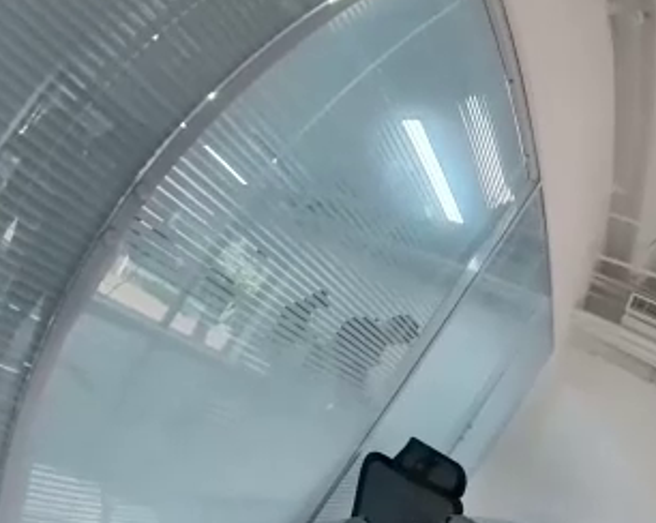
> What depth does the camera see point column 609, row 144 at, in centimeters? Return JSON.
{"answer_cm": 173.5}
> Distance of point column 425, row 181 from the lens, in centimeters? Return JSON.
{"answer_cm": 93.5}
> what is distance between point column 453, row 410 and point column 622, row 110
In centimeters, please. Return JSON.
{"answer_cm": 219.4}
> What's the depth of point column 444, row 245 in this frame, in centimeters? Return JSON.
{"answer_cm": 106.6}
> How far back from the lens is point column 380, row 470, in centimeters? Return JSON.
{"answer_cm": 102.2}
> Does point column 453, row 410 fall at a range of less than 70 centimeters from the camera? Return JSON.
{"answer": false}
